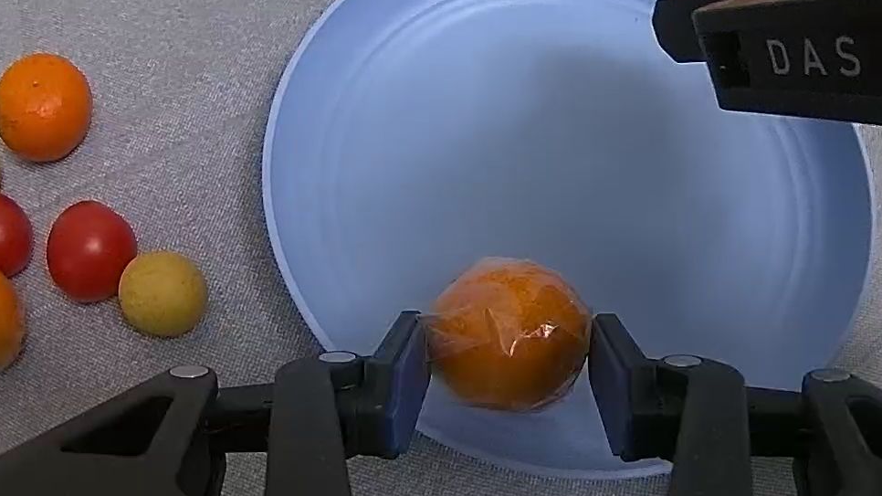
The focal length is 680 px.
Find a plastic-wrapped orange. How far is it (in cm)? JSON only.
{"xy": [509, 332], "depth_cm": 13.3}
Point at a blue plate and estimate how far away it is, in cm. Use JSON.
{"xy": [532, 121], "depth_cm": 23.6}
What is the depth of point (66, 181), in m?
0.21
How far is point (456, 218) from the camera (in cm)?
21.7
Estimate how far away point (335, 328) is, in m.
0.18
